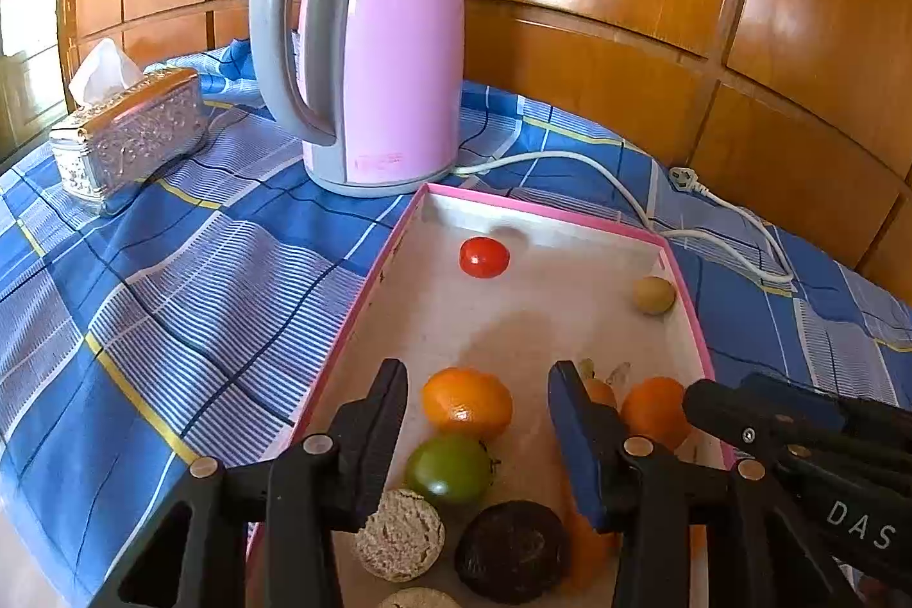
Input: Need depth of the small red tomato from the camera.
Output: About 9.5 inches.
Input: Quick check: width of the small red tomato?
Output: About 1.2 inches.
